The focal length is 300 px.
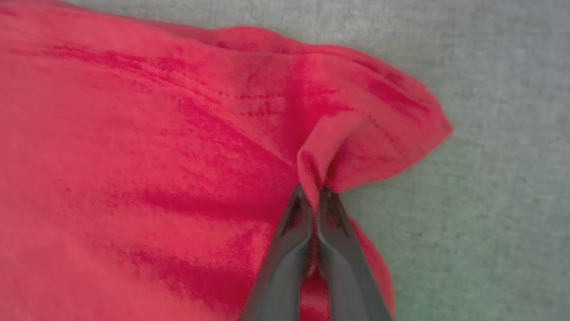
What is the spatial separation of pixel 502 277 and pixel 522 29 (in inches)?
3.08

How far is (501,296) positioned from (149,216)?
0.434 feet

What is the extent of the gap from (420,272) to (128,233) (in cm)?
11.7

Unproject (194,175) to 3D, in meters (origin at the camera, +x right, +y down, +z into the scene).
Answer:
(-0.036, 0.006, 0.119)

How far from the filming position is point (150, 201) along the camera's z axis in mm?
125

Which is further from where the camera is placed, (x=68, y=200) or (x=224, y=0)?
(x=68, y=200)

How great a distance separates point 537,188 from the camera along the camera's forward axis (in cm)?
8.4

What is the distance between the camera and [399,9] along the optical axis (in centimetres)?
9.4

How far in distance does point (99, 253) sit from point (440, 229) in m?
0.135

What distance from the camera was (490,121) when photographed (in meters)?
0.087

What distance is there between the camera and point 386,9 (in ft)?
0.312

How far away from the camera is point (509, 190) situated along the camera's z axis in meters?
0.086

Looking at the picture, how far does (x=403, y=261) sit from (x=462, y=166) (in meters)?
0.037

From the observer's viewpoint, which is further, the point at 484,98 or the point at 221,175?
the point at 221,175

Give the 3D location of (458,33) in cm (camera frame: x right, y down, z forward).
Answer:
(5.5, -4.0, 8.9)

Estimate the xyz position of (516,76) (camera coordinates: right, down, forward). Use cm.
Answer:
(7.2, -2.7, 8.5)

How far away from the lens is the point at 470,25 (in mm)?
87

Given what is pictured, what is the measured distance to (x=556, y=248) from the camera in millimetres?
80

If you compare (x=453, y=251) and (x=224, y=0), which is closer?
(x=453, y=251)

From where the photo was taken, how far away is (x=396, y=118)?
0.093 metres
